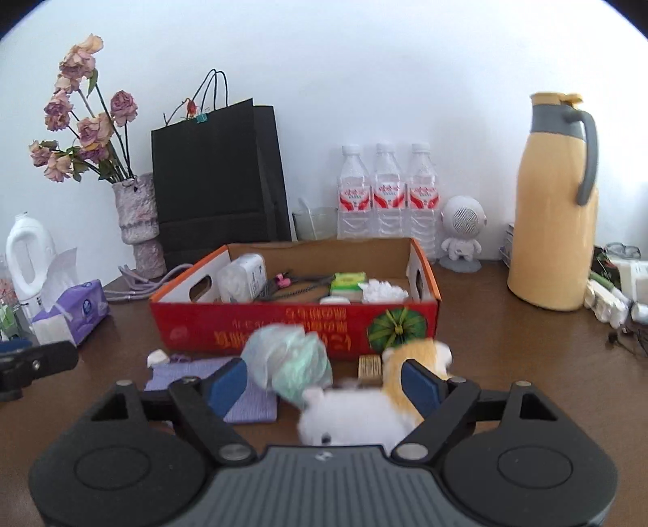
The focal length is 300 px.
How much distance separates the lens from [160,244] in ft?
2.039

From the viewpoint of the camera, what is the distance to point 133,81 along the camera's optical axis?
1.714ft

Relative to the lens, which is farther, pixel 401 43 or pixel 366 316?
pixel 401 43

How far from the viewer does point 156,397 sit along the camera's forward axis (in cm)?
8.1

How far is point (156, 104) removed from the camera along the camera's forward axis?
546 mm

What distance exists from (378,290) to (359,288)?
1.62 inches

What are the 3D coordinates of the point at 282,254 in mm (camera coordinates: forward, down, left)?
(514, -65, 75)

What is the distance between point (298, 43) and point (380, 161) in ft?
1.012

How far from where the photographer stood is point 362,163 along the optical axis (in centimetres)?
51.2

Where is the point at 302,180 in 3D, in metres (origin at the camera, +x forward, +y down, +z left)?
(0.579, -0.226, 0.046)

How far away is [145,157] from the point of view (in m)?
0.611

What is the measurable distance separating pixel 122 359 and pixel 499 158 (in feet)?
2.380

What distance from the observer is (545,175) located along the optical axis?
0.998 ft

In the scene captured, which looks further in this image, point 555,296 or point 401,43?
point 401,43

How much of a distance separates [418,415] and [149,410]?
0.155 m

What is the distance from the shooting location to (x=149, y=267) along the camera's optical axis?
61.7 centimetres

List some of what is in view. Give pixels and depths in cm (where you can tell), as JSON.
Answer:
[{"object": "purple cloth", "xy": [251, 401], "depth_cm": 26.0}, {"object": "pale green plastic bag", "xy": [287, 360], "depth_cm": 24.2}, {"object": "small wooden block", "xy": [369, 367], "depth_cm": 28.5}, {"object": "red cardboard box", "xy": [292, 324]}]

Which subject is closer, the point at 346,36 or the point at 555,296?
the point at 555,296
